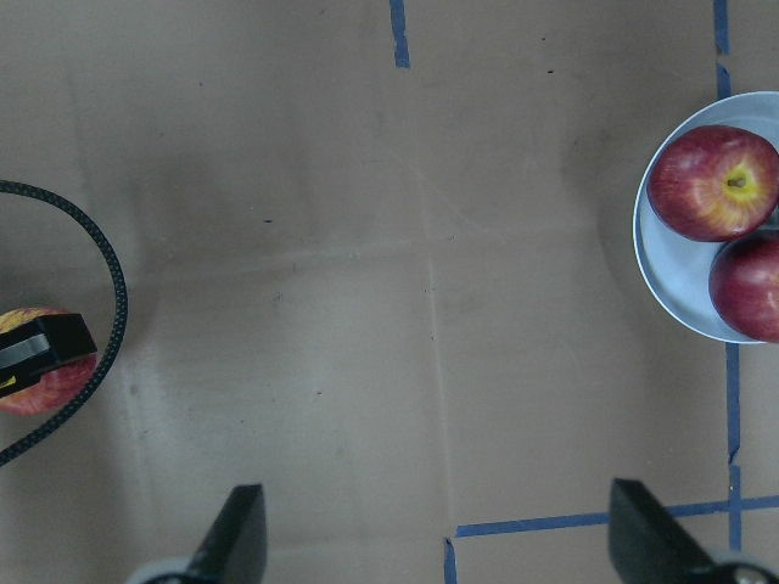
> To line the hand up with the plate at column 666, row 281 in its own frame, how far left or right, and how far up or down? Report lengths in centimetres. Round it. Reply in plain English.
To center the plate at column 666, row 281 on the tool axis, the gripper moves 20 cm right and 4 cm up.
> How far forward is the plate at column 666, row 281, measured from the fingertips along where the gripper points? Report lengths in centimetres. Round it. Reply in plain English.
Depth-wise, along the approach, the plate at column 666, row 281 lies in front of the fingers by 28 cm.
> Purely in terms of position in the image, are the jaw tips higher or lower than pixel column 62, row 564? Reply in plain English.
The jaw tips are higher in the image.
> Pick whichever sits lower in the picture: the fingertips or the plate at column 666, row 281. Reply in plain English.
The fingertips are lower in the picture.
